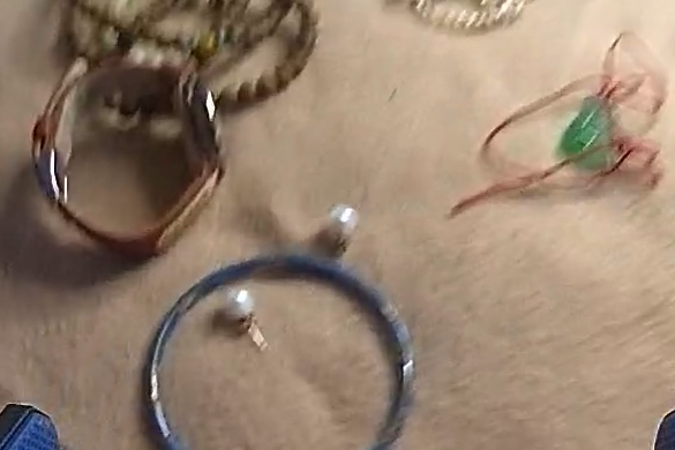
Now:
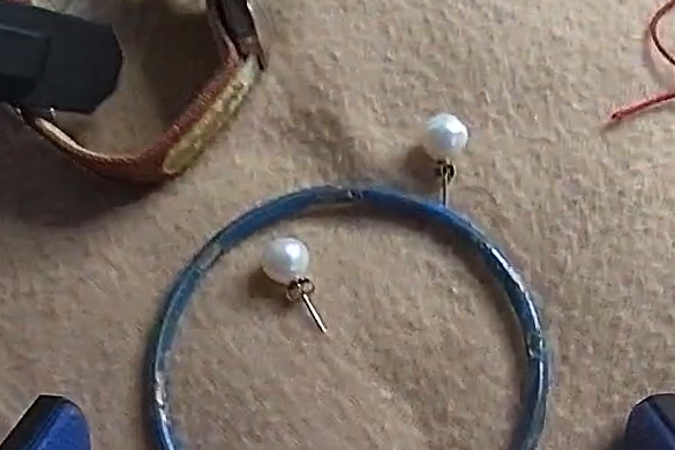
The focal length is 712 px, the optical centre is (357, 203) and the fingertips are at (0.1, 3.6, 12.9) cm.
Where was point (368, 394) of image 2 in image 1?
[294, 387]
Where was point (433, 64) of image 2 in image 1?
[333, 172]
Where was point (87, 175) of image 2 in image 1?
[98, 250]
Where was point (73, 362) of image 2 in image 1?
[91, 375]
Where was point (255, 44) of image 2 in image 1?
[218, 161]
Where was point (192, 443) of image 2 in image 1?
[177, 423]
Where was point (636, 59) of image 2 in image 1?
[475, 164]
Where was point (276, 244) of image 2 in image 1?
[230, 293]
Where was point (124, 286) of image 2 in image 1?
[126, 324]
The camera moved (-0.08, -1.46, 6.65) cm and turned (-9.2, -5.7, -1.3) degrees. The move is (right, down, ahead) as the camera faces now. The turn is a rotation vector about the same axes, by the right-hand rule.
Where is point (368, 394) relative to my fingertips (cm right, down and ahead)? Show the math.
Match in image 1: (294, 387)
Lens distortion: small
With the camera's turn undone = (294, 387) rotated by (9.2, 5.7, 1.3) degrees = (363, 268)
Disparity in y = 268 - 394 = -126 px
Pixels from centre = 268 - 203 = 65 px
Depth = (focal length · move down - pixels from centre · move ahead) / disparity = (712 · (-1.46) - 65 · 6.65) / (-126) = (-1039.52 - 432.25) / (-126) = -1471.77 / (-126) = 11.7 cm
Right of the camera = (x - centre x) · depth / focal length = (368 - 357) · 11.7 / 712 = 0.2 cm
Down from the camera = (y - centre y) · depth / focal length = (394 - 203) · 11.7 / 712 = 3.1 cm
From the fingertips = (right, down, depth) - fingertips = (0.2, 3.1, 11.7) - (0.1, 3.6, 12.9) = (0.1, -0.5, -1.2) cm
Between the fingers? yes
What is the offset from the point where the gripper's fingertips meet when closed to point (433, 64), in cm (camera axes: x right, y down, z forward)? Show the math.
Match in image 1: (333, 172)
Lens distortion: small
With the camera's turn undone = (333, 172) rotated by (9.2, 5.7, 1.3) degrees = (406, 56)
Disparity in x = 406 - 433 = -27 px
Pixels from centre = 406 - 357 = 49 px
Depth = (focal length · move right - pixels from centre · move ahead) / disparity = (712 · (-0.08) - 49 · 6.65) / (-27) = (-56.96 - 325.85) / (-27) = -382.81 / (-27) = 14.2 cm
Right of the camera = (x - centre x) · depth / focal length = (433 - 357) · 14.2 / 712 = 1.5 cm
Down from the camera = (y - centre y) · depth / focal length = (64 - 203) · 14.2 / 712 = -2.8 cm
From the fingertips = (right, down, depth) - fingertips = (1.5, -2.8, 14.2) - (0.1, 3.6, 12.9) = (1.4, -6.4, 1.3) cm
Between the fingers? no
